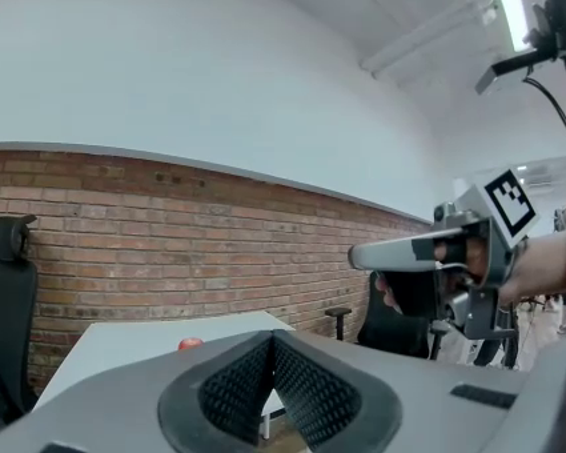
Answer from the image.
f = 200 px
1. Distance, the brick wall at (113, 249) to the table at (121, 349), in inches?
15.2 inches
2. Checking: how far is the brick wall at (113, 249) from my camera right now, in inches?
24.9 inches
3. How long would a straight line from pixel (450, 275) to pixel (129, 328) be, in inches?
36.2 inches
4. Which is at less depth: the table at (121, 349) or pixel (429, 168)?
the table at (121, 349)
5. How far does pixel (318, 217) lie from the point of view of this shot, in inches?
49.2 inches
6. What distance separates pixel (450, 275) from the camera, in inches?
7.1 inches
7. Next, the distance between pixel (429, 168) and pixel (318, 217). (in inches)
84.1 inches
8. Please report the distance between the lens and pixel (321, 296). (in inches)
47.7 inches
